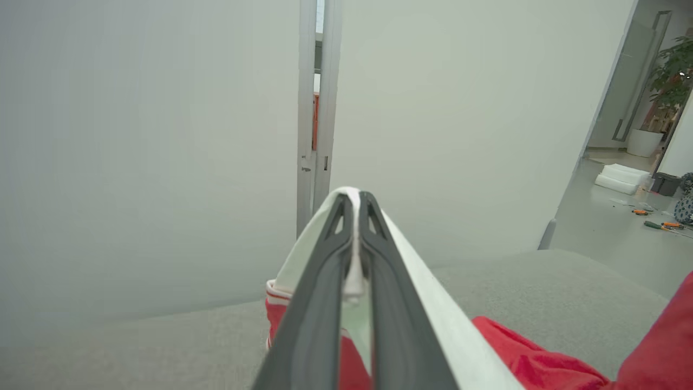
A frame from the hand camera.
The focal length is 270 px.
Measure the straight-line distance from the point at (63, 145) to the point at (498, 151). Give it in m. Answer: 1.028 metres
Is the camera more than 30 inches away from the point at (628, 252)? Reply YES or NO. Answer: YES
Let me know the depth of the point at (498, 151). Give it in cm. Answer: 79.5 centimetres
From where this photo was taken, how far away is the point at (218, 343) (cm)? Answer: 29.5 centimetres
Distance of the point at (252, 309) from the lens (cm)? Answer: 35.1 centimetres
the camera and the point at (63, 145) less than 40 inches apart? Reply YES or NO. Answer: YES
